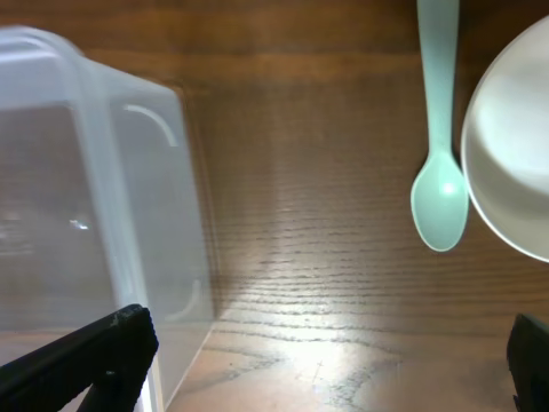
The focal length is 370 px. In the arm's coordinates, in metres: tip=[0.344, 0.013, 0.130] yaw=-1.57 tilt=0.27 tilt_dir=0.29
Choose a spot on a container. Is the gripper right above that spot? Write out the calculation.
Container: at (84, 242)
Going straight down, the gripper lands at: (344, 222)
Offset right in the picture ≈ -0.179 m
Offset up in the picture ≈ -0.018 m
Picture right, in the arm's axes = (cos(yaw), sin(yaw)) = (cos(-1.57), sin(-1.57)) = (0.001, -1.000)
Picture up, in the arm's axes = (-sin(yaw), cos(yaw)) = (1.000, 0.001)
Move = offset right × picture right + offset up × picture up = -0.179 × (0.001, -1.000) + (-0.018) × (1.000, 0.001) = (-0.018, 0.179) m
New position = tip + move = (0.344, 0.013) + (-0.018, 0.179) = (0.326, 0.192) m
Distance to move = √((-0.018)² + 0.179²) = 0.180 m
Lined up (within 0.02 m)? 0.180 ≥ 0.02, so no
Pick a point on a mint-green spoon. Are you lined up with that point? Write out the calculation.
Mint-green spoon: at (439, 196)
Going straight down, the gripper lands at: (344, 222)
Offset right in the picture ≈ 0.055 m
Offset up in the picture ≈ 0.019 m
Picture right, in the arm's axes = (cos(yaw), sin(yaw)) = (cos(-1.57), sin(-1.57)) = (0.001, -1.000)
Picture up, in the arm's axes = (-sin(yaw), cos(yaw)) = (1.000, 0.001)
Move = offset right × picture right + offset up × picture up = 0.055 × (0.001, -1.000) + 0.019 × (1.000, 0.001) = (0.019, -0.055) m
New position = tip + move = (0.344, 0.013) + (0.019, -0.055) = (0.363, -0.042) m
Distance to move = √(0.019² + (-0.055)²) = 0.058 m
Lined up (within 0.02 m)? 0.058 ≥ 0.02, so no
